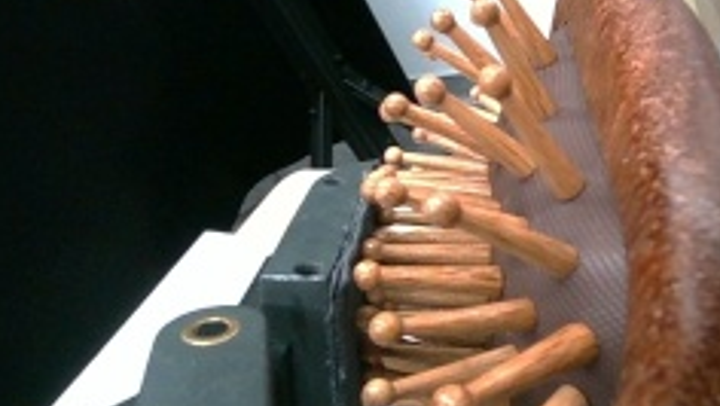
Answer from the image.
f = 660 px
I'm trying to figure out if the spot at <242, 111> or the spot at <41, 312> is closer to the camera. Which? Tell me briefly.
Should be the spot at <41, 312>.
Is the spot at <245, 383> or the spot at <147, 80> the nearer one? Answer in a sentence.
The spot at <245, 383> is the nearer one.
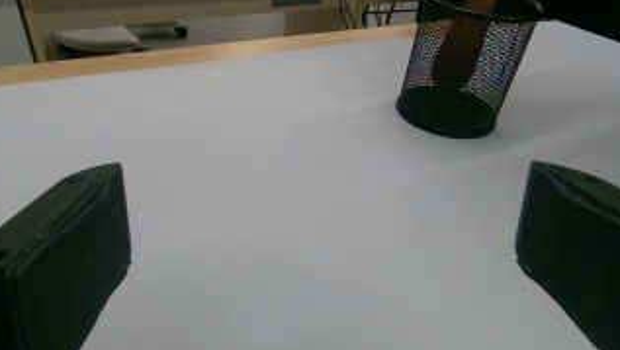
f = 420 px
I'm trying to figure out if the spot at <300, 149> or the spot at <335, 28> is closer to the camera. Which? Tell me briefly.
Should be the spot at <300, 149>.
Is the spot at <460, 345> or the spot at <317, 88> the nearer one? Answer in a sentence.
The spot at <460, 345> is the nearer one.
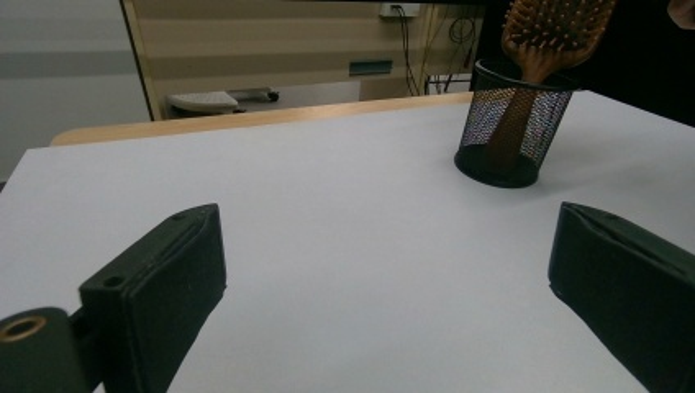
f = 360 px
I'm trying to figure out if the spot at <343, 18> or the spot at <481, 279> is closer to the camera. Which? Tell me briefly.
Should be the spot at <481, 279>.
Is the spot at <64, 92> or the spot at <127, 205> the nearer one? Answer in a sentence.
The spot at <127, 205> is the nearer one.
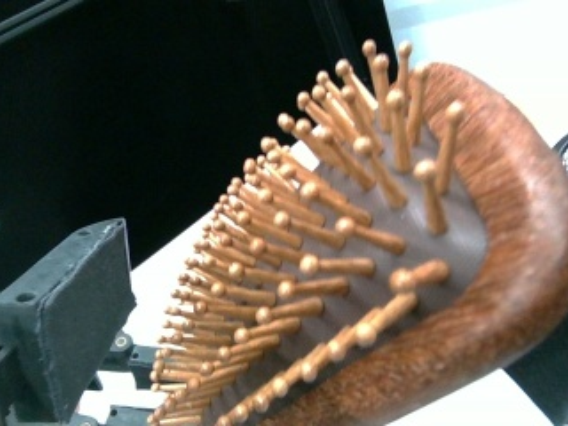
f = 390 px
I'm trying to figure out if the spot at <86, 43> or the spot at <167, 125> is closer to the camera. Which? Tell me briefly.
Should be the spot at <86, 43>.
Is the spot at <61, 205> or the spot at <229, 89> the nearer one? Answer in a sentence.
The spot at <61, 205> is the nearer one.
